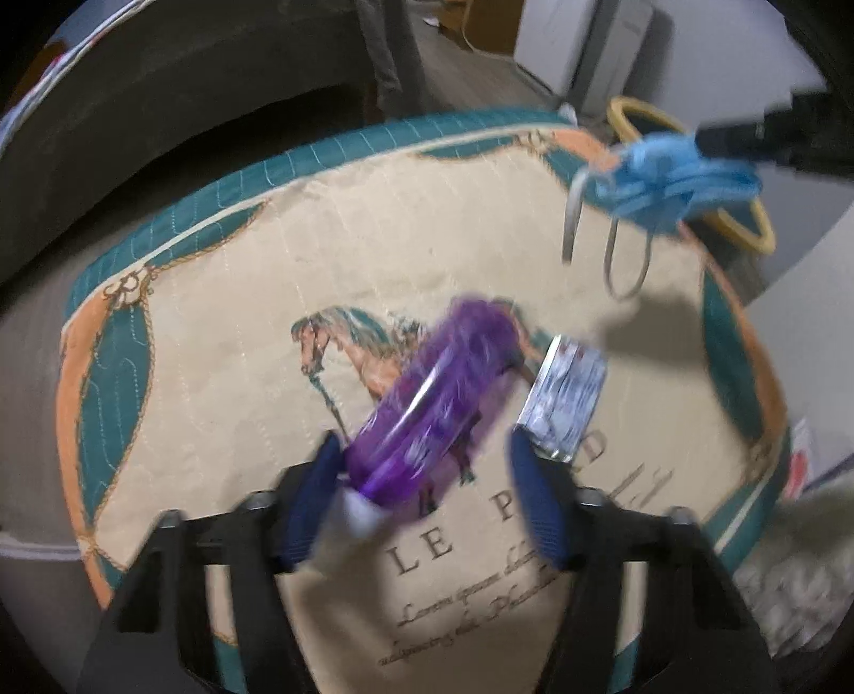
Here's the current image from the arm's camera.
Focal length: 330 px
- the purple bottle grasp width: 3.1 cm
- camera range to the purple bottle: 11.7 cm
